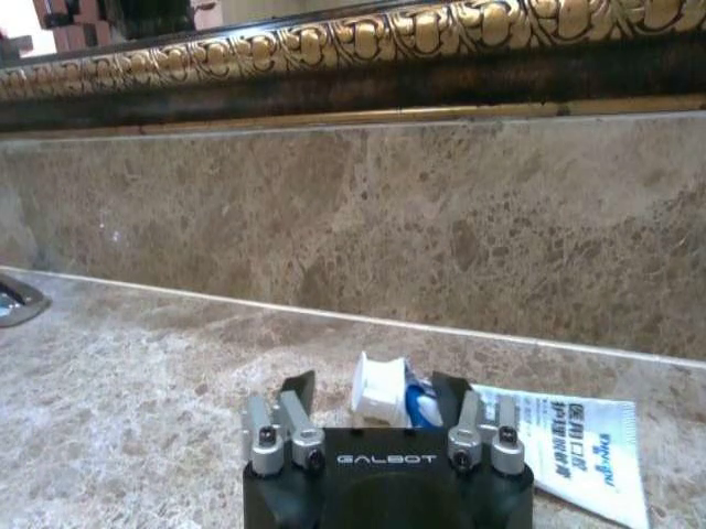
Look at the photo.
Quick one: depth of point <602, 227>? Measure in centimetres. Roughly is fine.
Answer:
roughly 23cm
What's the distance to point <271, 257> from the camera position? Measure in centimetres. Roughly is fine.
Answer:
roughly 33cm
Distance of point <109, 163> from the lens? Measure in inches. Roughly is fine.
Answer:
roughly 14in
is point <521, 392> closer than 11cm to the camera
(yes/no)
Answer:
no
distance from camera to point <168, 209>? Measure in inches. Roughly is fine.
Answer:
roughly 14in
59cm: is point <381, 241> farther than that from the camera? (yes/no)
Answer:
no
